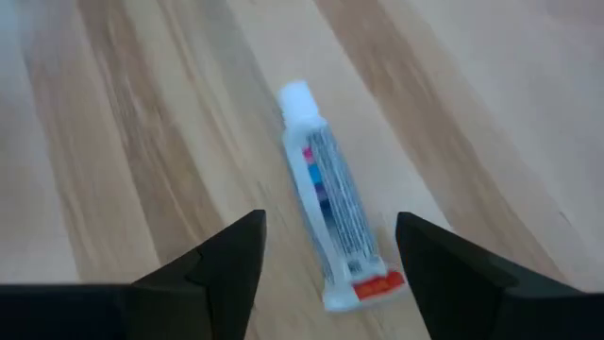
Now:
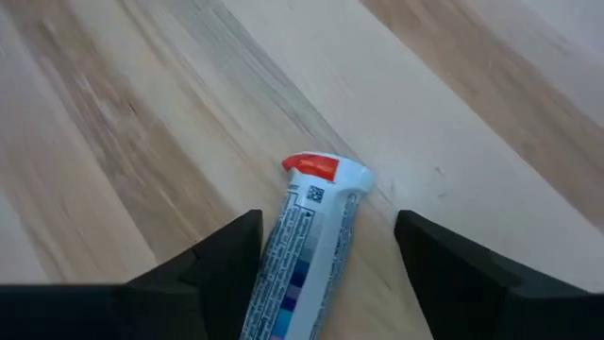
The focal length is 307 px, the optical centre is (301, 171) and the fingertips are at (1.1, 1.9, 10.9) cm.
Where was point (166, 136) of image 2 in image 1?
[179, 137]
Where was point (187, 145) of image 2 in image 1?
[192, 151]
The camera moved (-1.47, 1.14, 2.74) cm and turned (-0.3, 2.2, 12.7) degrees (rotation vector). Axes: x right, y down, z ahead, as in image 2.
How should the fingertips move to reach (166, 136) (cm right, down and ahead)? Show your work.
In image 1: (179, 137)
Lens distortion: small
Without the rotation = (179, 137) rotated by (0.3, -2.2, -12.7) degrees = (160, 164)
Disparity in y = 164 − 136 = 28 px
Pixels from centre = 164 − 171 = -7 px
Depth = (focal length × move down − pixels from centre × move ahead) / disparity = (307 × 1.14 − (-7) × 2.74) / 28 = (349.98 − (-19.18)) / 28 = 369.16 / 28 = 13.2 cm
Right of the camera = (x − centre x) × depth / focal length = (166 − 301) × 13.2 / 307 = -5.8 cm
Down from the camera = (y − centre y) × depth / focal length = (136 − 171) × 13.2 / 307 = -1.5 cm
Offset = (right, down, depth) − fingertips = (-5.8, -1.5, 13.2) − (1.1, 1.9, 10.9) = (-6.9, -3.4, 2.3) cm
Is that point where the fingertips would close? no
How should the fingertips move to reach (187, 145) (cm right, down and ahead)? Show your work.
In image 1: (192, 151)
Lens distortion: small
Without the rotation = (192, 151) rotated by (0.3, -2.2, -12.7) degrees = (177, 175)
Disparity in y = 175 − 145 = 30 px
Pixels from centre = 175 − 171 = 4 px
Depth = (focal length × move down − pixels from centre × move ahead) / disparity = (307 × 1.14 − 4 × 2.74) / 30 = (349.98 − 10.96) / 30 = 339.02 / 30 = 11.3 cm
Right of the camera = (x − centre x) × depth / focal length = (187 − 301) × 11.3 / 307 = -4.2 cm
Down from the camera = (y − centre y) × depth / focal length = (145 − 171) × 11.3 / 307 = -1.0 cm
Offset = (right, down, depth) − fingertips = (-4.2, -1.0, 11.3) − (1.1, 1.9, 10.9) = (-5.3, -2.9, 0.4) cm
Is that point where the fingertips would close? no
